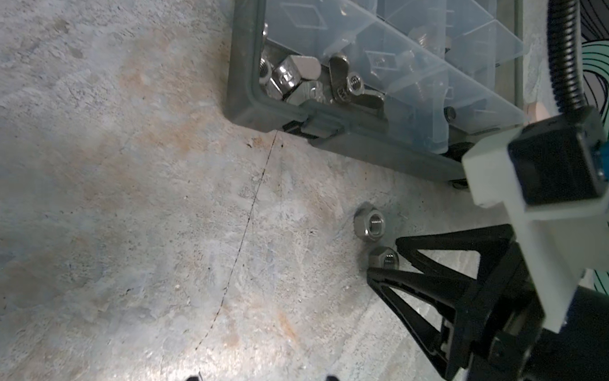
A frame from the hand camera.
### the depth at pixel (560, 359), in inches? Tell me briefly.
6.4 inches from the camera.

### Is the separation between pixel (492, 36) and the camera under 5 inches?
No

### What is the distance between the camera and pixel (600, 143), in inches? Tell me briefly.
Pixel (600, 143) sits about 5.7 inches away.

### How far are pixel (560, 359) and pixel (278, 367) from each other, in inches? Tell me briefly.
Approximately 6.0 inches.

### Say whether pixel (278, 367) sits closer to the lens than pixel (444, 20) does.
Yes

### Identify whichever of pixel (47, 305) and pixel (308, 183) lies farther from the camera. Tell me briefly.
Looks like pixel (308, 183).

